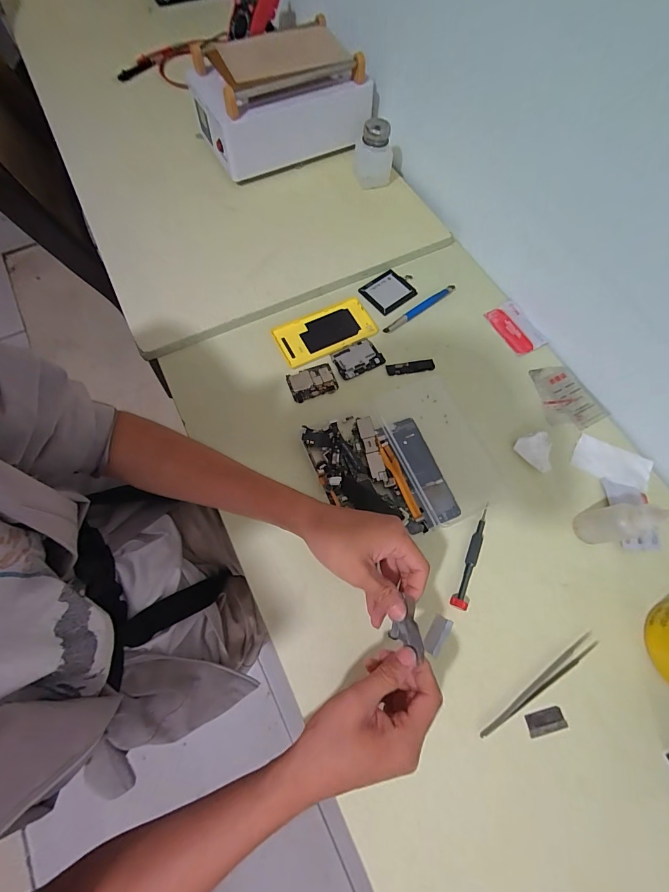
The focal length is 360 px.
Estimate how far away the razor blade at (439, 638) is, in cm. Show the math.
Opposite edges: (446, 618), (426, 654)
Actual size parallel to the image plane ~ 4.4 cm
Size in the image = sqrt((446 - 426)**2 + (654 - 618)**2) = 41 px
Depth = focal length * actual size / size in the image = 360 * 4.4 / 41 = 38.6 cm
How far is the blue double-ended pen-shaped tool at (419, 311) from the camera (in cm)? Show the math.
Opposite edges: (383, 332), (454, 285)
Actual size parallel to the image plane ~ 12.5 cm
Size in the image = sqrt((454 - 383)**2 + (332 - 285)**2) = 85 px
Depth = focal length * actual size / size in the image = 360 * 12.5 / 85 = 52.9 cm
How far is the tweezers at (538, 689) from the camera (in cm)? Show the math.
Opposite edges: (480, 737), (589, 637)
Actual size parallel to the image plane ~ 15.0 cm
Size in the image = sqrt((589 - 480)**2 + (737 - 637)**2) = 148 px
Depth = focal length * actual size / size in the image = 360 * 15.0 / 148 = 36.5 cm
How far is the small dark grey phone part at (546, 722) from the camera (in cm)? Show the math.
Opposite edges: (527, 728), (564, 717)
Actual size parallel to the image plane ~ 3.8 cm
Size in the image = sqrt((564 - 527)**2 + (728 - 717)**2) = 39 px
Depth = focal length * actual size / size in the image = 360 * 3.8 / 39 = 35.1 cm
